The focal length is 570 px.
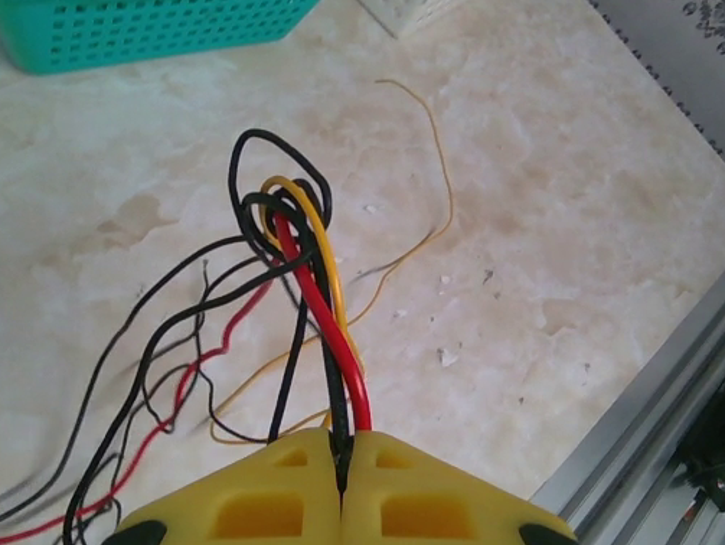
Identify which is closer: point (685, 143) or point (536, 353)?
point (536, 353)

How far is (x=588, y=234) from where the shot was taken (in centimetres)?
48.9

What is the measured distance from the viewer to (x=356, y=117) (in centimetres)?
43.3

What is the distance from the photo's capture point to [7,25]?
281mm

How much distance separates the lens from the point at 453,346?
386mm

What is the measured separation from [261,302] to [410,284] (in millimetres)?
106

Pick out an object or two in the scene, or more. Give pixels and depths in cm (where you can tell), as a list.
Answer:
- cables (304, 266)
- basket (144, 20): 31.6 cm

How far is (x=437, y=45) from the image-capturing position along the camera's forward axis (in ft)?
1.668

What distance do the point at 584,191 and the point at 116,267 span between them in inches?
15.60

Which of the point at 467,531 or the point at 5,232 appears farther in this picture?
the point at 5,232

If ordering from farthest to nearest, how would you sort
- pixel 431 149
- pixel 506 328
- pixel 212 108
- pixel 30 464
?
pixel 431 149, pixel 506 328, pixel 212 108, pixel 30 464

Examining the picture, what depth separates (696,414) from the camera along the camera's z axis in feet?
1.495

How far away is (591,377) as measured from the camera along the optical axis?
42.6 cm

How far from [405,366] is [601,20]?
1.683 feet

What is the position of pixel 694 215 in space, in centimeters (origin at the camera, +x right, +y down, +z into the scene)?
(32.5, -5.6, 56.5)

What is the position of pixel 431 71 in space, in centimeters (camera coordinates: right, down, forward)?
(6.0, -17.5, 49.1)

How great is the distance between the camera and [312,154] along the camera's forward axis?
15.79 inches

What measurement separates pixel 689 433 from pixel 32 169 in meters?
0.492
